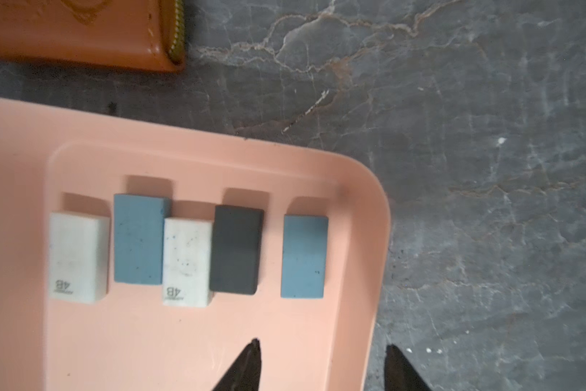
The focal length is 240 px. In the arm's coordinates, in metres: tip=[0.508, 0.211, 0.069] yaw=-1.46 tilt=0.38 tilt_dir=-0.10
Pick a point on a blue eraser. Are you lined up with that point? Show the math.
Blue eraser: pixel (303, 257)
Where the gripper would land: (320, 301)
Offset right in the image ≈ -0.010 m
Offset up in the image ≈ 0.026 m
Image right, in the arm's axes = (cos(yaw), sin(yaw)) = (cos(-1.46), sin(-1.46)) = (0.111, -0.994)
Image up, in the arm's axes = (-sin(yaw), cos(yaw)) = (0.994, 0.111)
Move = offset right × image right + offset up × image up = -0.010 × (0.111, -0.994) + 0.026 × (0.994, 0.111) = (0.025, 0.013) m
New position = tip + move = (0.508, 0.211) + (0.025, 0.013) = (0.533, 0.224) m
Distance to move = √(0.025² + 0.013²) = 0.028 m
Lined up (within 0.02 m)? 0.028 ≥ 0.02, so no
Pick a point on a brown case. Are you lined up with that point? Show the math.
Brown case: pixel (85, 33)
Where the gripper would land: (320, 301)
Offset right in the image ≈ -0.102 m
Offset up in the image ≈ 0.122 m
Image right, in the arm's axes = (cos(yaw), sin(yaw)) = (cos(-1.46), sin(-1.46)) = (0.111, -0.994)
Image up, in the arm's axes = (-sin(yaw), cos(yaw)) = (0.994, 0.111)
Move = offset right × image right + offset up × image up = -0.102 × (0.111, -0.994) + 0.122 × (0.994, 0.111) = (0.110, 0.115) m
New position = tip + move = (0.508, 0.211) + (0.110, 0.115) = (0.618, 0.326) m
Distance to move = √(0.110² + 0.115²) = 0.159 m
Lined up (within 0.02 m)? 0.159 ≥ 0.02, so no
